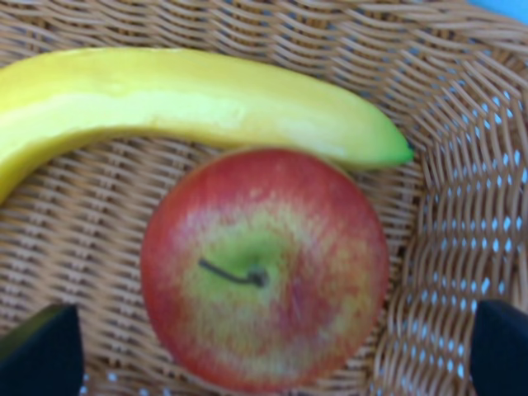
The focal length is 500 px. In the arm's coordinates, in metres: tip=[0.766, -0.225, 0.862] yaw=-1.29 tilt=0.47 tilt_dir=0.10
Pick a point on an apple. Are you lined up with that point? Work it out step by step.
Apple: pixel (265, 252)
Spot straight below the gripper: (265, 311)
Gap right in the image ≈ 0.000 m
Gap up in the image ≈ 0.017 m
Image right, in the arm's axes = (cos(yaw), sin(yaw)) = (cos(-1.29), sin(-1.29)) = (0.277, -0.961)
Image up, in the arm's axes = (-sin(yaw), cos(yaw)) = (0.961, 0.277)
Move = gap right × image right + gap up × image up = 0.000 × (0.277, -0.961) + 0.017 × (0.961, 0.277) = (0.016, 0.005) m
Goal = tip + move = (0.766, -0.225) + (0.016, 0.005) = (0.782, -0.220) m
Length of the move = √(0.016² + 0.005²) = 0.017 m
Lined up (within 0.02 m)? 0.017 < 0.02, so yes
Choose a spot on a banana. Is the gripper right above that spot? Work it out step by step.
Banana: pixel (70, 99)
Spot straight below the gripper: (265, 311)
Gap right in the image ≈ -0.064 m
Gap up in the image ≈ 0.068 m
Image right, in the arm's axes = (cos(yaw), sin(yaw)) = (cos(-1.29), sin(-1.29)) = (0.277, -0.961)
Image up, in the arm's axes = (-sin(yaw), cos(yaw)) = (0.961, 0.277)
Move = gap right × image right + gap up × image up = -0.064 × (0.277, -0.961) + 0.068 × (0.961, 0.277) = (0.048, 0.080) m
Goal = tip + move = (0.766, -0.225) + (0.048, 0.080) = (0.814, -0.145) m
Length of the move = √(0.048² + 0.080²) = 0.093 m
Lined up (within 0.02 m)? 0.093 ≥ 0.02, so no
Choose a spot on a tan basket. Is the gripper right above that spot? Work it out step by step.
Tan basket: pixel (440, 65)
Spot straight below the gripper: (265, 311)
Gap right in the image ≈ 0.068 m
Gap up in the image ≈ 0.083 m
Image right, in the arm's axes = (cos(yaw), sin(yaw)) = (cos(-1.29), sin(-1.29)) = (0.277, -0.961)
Image up, in the arm's axes = (-sin(yaw), cos(yaw)) = (0.961, 0.277)
Move = gap right × image right + gap up × image up = 0.068 × (0.277, -0.961) + 0.083 × (0.961, 0.277) = (0.099, -0.042) m
Goal = tip + move = (0.766, -0.225) + (0.099, -0.042) = (0.865, -0.267) m
Length of the move = √(0.099² + (-0.042)²) = 0.108 m
Lined up (within 0.02 m)? 0.108 ≥ 0.02, so no
